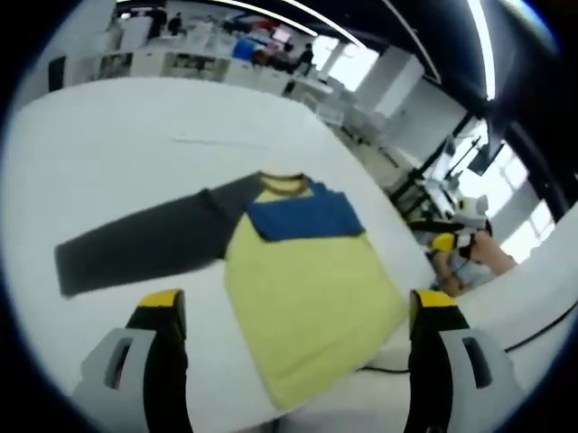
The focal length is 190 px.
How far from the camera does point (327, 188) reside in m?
0.537

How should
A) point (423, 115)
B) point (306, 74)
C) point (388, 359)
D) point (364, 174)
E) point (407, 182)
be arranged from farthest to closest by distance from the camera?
point (423, 115) → point (306, 74) → point (407, 182) → point (364, 174) → point (388, 359)

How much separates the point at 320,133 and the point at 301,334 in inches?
31.49

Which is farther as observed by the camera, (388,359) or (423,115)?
(423,115)

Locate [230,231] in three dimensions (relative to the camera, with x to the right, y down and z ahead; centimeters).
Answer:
(-10.9, 3.2, 30.5)

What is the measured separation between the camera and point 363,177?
2.390 feet

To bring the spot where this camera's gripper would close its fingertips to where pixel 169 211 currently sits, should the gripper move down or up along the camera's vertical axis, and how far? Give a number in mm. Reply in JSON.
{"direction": "up", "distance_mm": 51}

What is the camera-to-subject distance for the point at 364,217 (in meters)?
0.533

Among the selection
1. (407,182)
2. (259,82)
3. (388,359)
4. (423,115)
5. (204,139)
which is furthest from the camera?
(423,115)

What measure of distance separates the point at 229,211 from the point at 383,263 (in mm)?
380

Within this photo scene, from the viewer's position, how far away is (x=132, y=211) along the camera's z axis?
22.9 cm

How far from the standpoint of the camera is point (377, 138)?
307.1cm

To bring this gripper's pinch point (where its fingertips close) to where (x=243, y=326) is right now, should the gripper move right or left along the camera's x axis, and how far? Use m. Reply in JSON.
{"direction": "left", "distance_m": 0.069}

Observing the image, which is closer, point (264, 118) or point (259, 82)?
point (264, 118)

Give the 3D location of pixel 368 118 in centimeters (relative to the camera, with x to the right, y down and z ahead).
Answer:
(131.7, -170.0, 302.4)

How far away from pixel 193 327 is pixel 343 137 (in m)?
4.010

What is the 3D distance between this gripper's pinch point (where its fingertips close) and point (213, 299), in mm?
163

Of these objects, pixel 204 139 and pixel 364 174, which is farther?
pixel 364 174

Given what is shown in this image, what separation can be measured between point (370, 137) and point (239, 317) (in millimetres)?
3562

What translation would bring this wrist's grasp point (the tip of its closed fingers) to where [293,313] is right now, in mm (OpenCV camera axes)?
(-3, 103, 138)

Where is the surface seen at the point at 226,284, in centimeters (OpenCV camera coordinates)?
(-10.0, 10.3, 24.6)

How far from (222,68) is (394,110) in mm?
3707

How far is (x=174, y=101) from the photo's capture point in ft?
1.607

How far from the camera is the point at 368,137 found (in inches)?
123.94

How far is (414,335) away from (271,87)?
101.00 inches

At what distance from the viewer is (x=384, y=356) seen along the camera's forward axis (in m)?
0.263

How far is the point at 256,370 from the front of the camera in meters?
0.183
